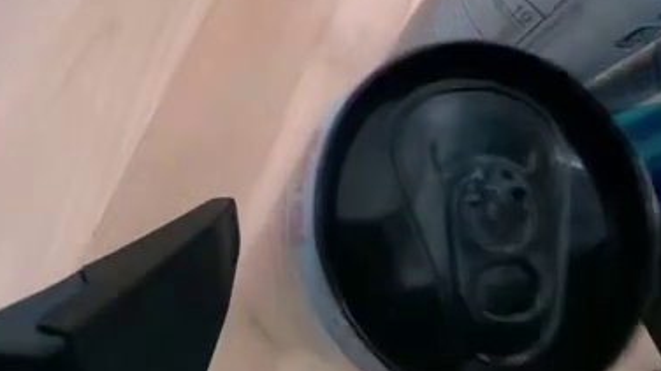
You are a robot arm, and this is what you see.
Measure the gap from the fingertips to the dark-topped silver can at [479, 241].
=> From the fingertips, the distance to the dark-topped silver can at [479, 241] comes to 23 millimeters.
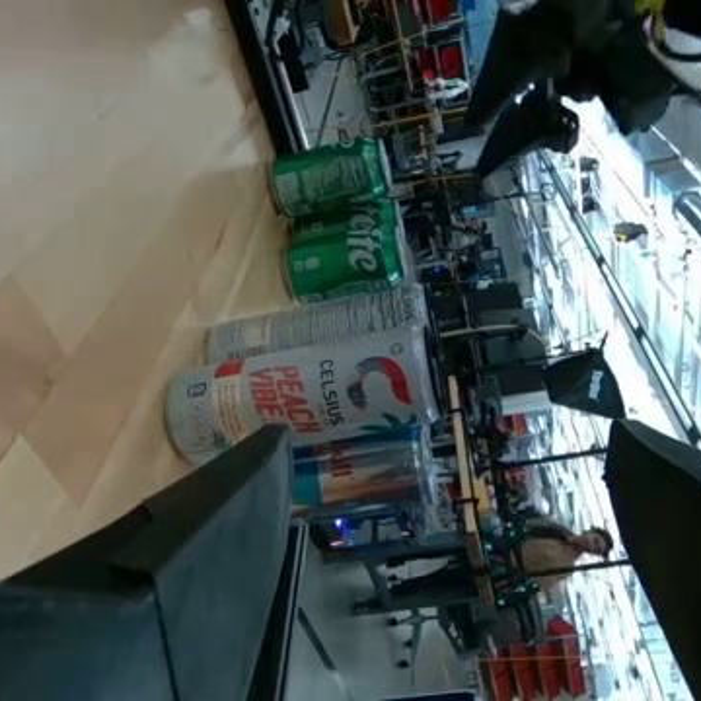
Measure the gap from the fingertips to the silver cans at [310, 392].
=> From the fingertips, the distance to the silver cans at [310, 392] comes to 245 millimeters.
